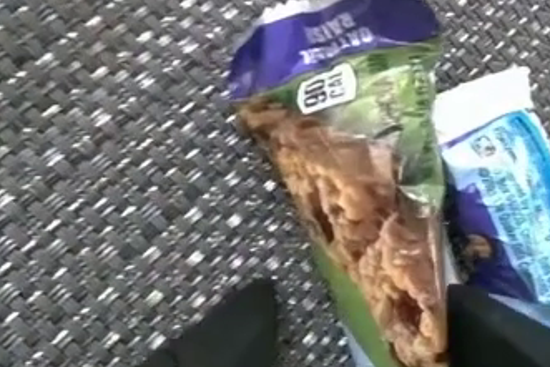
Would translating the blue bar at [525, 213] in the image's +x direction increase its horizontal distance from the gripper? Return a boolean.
true
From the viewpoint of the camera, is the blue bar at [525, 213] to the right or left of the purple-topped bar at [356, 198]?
right
